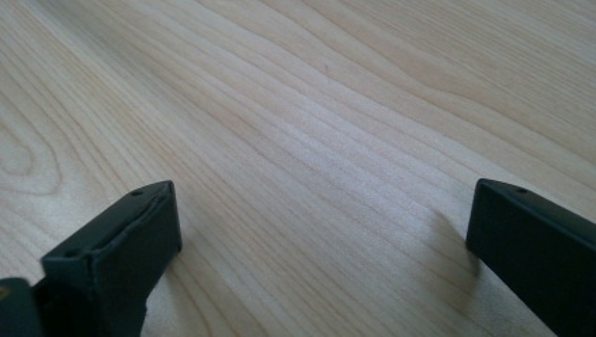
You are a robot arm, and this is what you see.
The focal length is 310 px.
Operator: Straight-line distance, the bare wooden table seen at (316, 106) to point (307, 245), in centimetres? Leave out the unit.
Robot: 5.4
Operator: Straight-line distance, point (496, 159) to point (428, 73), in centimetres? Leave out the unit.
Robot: 4.4
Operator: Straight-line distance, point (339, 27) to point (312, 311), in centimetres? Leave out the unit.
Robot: 11.8
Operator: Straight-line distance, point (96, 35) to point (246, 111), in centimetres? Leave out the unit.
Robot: 8.0
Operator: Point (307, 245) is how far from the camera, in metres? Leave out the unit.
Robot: 0.097
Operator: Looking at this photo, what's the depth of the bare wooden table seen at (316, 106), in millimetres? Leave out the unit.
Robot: 120
